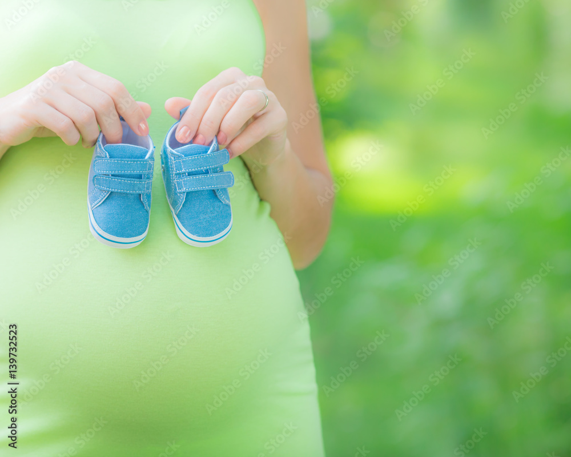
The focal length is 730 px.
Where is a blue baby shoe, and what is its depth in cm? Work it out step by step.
Pixel: (197, 189)
Endpoints: (181, 110), (210, 245)
Size in the image = sqrt((210 - 181)^2 + (245 - 110)^2) = 138 px
Actual size: about 11.0 cm
Distance from the camera = focal length * actual size / size in the image = 730 * 11.0 / 138 = 58.2 cm
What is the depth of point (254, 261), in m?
0.62
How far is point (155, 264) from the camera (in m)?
0.57
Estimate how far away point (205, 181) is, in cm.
58.2
